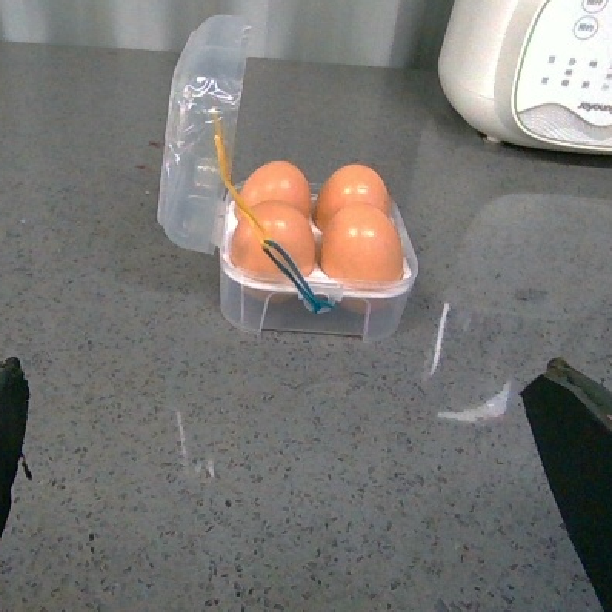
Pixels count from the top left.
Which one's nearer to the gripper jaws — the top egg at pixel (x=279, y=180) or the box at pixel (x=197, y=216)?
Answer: The box.
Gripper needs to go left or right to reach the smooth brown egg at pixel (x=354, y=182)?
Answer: Right.
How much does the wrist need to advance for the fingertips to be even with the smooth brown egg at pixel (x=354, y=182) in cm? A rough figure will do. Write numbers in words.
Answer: Twenty-three centimetres.
